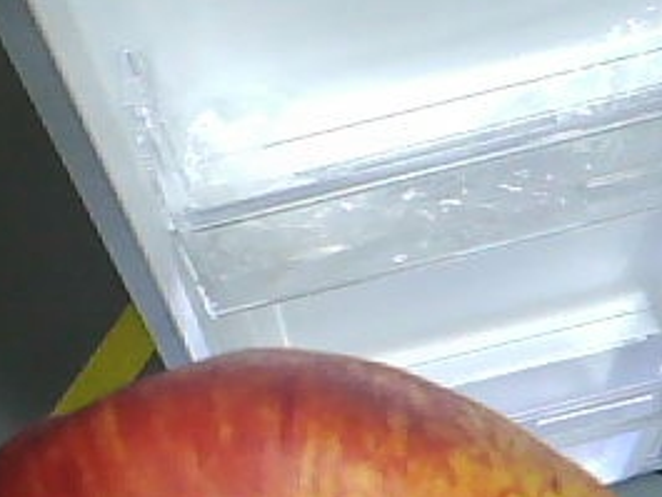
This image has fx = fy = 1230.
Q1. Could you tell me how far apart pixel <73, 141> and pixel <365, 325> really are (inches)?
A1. Estimated: 10.9 inches.

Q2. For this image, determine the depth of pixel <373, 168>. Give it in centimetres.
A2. It's about 49.3 centimetres away.

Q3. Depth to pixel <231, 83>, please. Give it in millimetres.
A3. 495 millimetres.

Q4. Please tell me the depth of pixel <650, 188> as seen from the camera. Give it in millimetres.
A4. 517 millimetres or so.

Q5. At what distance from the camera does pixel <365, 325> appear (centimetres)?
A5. Roughly 71.2 centimetres from the viewpoint.

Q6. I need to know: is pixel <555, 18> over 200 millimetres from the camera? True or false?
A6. true

